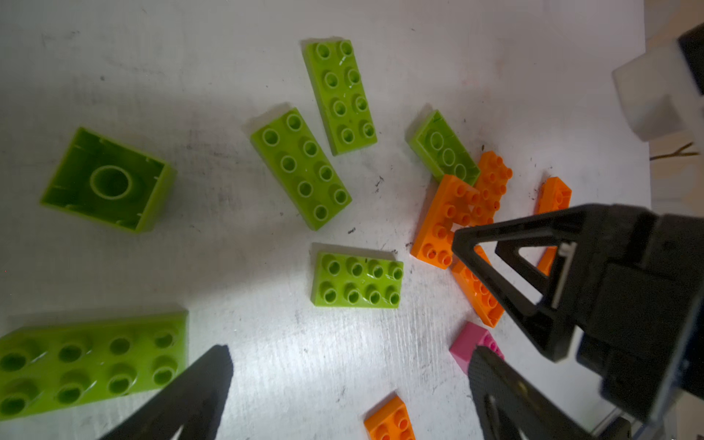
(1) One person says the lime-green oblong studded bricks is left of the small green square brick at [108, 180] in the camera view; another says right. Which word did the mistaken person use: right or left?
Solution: Left
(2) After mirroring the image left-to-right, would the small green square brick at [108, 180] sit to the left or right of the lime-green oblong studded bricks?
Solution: Right
